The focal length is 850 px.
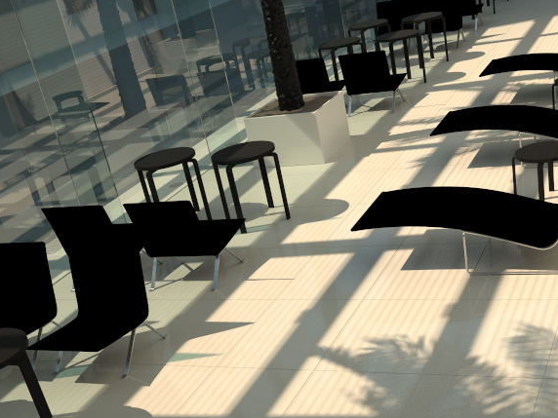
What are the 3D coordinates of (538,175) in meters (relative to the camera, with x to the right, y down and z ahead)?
(2.39, -0.30, 7.92)

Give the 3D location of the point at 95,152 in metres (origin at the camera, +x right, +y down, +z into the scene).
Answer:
(-1.86, -0.54, 9.02)

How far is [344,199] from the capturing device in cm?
957

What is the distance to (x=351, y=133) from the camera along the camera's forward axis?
12097 millimetres

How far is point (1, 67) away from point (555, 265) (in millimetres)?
5391

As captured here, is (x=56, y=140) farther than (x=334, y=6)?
No

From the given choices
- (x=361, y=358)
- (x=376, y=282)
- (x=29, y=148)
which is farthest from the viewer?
(x=29, y=148)

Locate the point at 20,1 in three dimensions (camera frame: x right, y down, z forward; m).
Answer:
(-2.41, -1.89, 8.69)

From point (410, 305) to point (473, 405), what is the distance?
5.31ft

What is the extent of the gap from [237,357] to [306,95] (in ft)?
19.6

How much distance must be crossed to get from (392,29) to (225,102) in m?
6.62

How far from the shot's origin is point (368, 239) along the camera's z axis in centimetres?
831

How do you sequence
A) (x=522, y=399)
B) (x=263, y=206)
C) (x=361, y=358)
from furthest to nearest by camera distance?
(x=263, y=206) → (x=361, y=358) → (x=522, y=399)

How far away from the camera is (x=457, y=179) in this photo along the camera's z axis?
9.43 meters

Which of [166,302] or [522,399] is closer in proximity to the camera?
[522,399]

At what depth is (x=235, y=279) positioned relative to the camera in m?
8.03

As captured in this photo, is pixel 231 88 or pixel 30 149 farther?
pixel 231 88

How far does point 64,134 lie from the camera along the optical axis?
909 cm

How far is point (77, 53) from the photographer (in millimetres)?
9551

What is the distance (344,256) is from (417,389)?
2573 mm

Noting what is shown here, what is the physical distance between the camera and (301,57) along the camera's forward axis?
14.0 metres

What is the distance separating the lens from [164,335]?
23.5ft

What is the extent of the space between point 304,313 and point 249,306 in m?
0.59
